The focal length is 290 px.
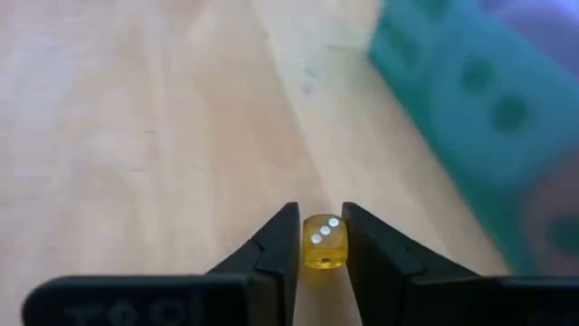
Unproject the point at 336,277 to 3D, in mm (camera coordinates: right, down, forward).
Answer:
(16, 39, 103)

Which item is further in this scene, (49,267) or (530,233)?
(530,233)

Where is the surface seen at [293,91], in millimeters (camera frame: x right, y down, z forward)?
(1, -42, 166)

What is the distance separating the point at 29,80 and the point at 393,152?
0.17m

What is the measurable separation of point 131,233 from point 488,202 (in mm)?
145

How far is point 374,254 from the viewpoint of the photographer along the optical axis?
0.238 ft

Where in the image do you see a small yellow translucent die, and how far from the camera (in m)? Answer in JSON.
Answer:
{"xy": [323, 244], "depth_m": 0.091}

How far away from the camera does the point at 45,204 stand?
0.09 m

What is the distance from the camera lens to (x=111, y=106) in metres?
0.12

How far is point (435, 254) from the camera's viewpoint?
2.62 inches

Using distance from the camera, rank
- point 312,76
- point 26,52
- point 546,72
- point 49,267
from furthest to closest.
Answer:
point 312,76 → point 26,52 → point 546,72 → point 49,267

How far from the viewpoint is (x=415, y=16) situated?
0.533ft

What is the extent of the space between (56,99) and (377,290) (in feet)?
0.46

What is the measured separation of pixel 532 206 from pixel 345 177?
0.07 meters

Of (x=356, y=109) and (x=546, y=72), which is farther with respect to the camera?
(x=356, y=109)

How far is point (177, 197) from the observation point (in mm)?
106

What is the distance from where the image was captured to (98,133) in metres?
0.11

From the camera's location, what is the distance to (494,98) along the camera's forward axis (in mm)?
125
